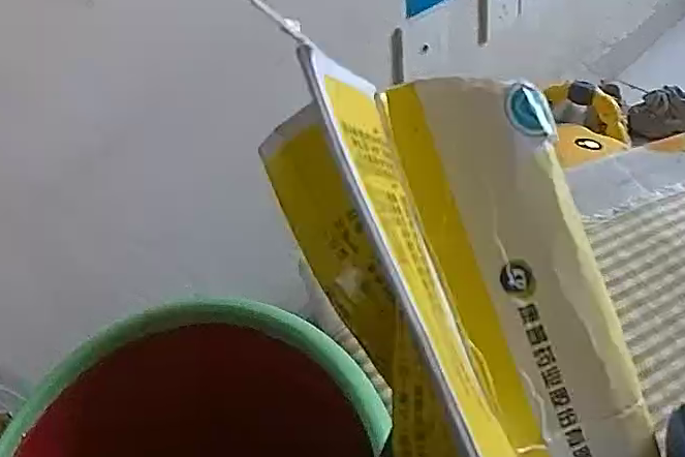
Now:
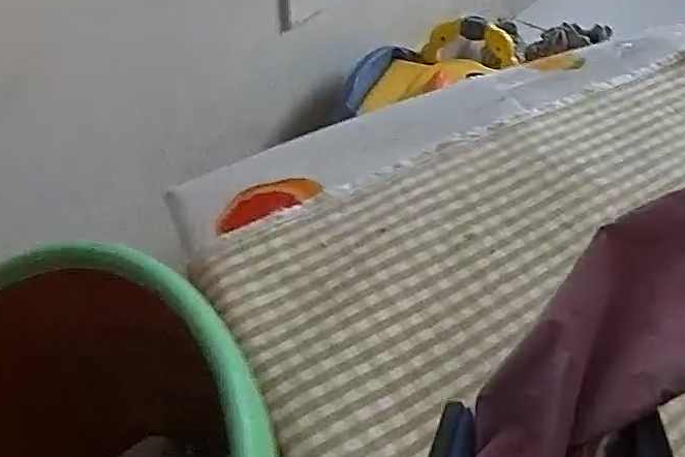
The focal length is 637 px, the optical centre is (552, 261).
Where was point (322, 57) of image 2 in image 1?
hidden
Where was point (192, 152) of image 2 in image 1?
hidden
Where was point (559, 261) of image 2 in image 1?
[683, 344]
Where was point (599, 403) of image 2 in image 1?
moved
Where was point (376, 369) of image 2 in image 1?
hidden
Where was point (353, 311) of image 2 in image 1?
hidden
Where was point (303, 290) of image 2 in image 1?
hidden
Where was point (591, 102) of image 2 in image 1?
out of view
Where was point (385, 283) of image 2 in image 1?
hidden
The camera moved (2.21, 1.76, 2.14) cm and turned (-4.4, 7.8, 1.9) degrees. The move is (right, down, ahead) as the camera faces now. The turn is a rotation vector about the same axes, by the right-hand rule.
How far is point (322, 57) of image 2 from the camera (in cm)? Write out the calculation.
Match in image 1: hidden, so can't triangulate
Depth by eye: about 77.8 cm
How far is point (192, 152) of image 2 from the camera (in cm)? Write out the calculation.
Match in image 1: hidden, so can't triangulate
Depth by eye: about 62.1 cm
